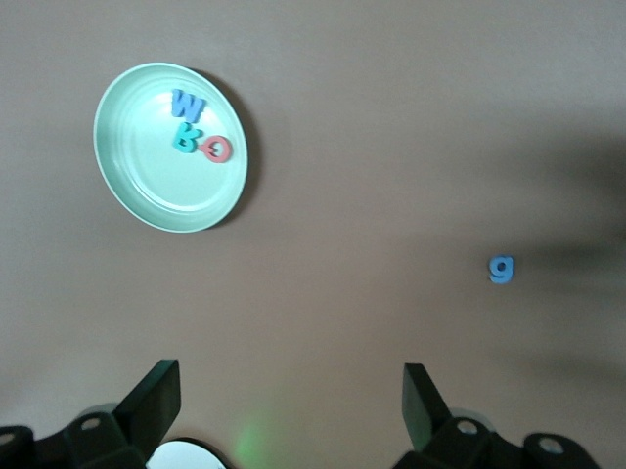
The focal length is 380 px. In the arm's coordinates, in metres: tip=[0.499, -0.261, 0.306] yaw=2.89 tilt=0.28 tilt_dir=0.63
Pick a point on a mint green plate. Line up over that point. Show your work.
Mint green plate: at (181, 192)
Where the gripper would land: (354, 212)
Gap right in the image ≈ -0.221 m
Gap up in the image ≈ 0.022 m
Image right, in the arm's axes = (cos(yaw), sin(yaw)) = (cos(2.89), sin(2.89)) = (-0.969, 0.249)
Image up, in the arm's axes = (-sin(yaw), cos(yaw)) = (-0.249, -0.969)
Move = gap right × image right + gap up × image up = -0.221 × (-0.969, 0.249) + 0.022 × (-0.249, -0.969) = (0.209, -0.076) m
Goal = tip + move = (0.499, -0.261) + (0.209, -0.076) = (0.708, -0.337) m
Distance to move = √(0.209² + (-0.076)²) = 0.222 m
Lined up before the move (within 0.02 m)? 0.222 ≥ 0.02, so no
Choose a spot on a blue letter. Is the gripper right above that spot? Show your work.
Blue letter: at (186, 103)
Where the gripper would land: (354, 212)
Gap right in the image ≈ -0.196 m
Gap up in the image ≈ 0.130 m
Image right, in the arm's axes = (cos(yaw), sin(yaw)) = (cos(2.89), sin(2.89)) = (-0.969, 0.249)
Image up, in the arm's axes = (-sin(yaw), cos(yaw)) = (-0.249, -0.969)
Move = gap right × image right + gap up × image up = -0.196 × (-0.969, 0.249) + 0.130 × (-0.249, -0.969) = (0.158, -0.175) m
Goal = tip + move = (0.499, -0.261) + (0.158, -0.175) = (0.657, -0.436) m
Distance to move = √(0.158² + (-0.175)²) = 0.236 m
Lined up (within 0.02 m)? 0.236 ≥ 0.02, so no
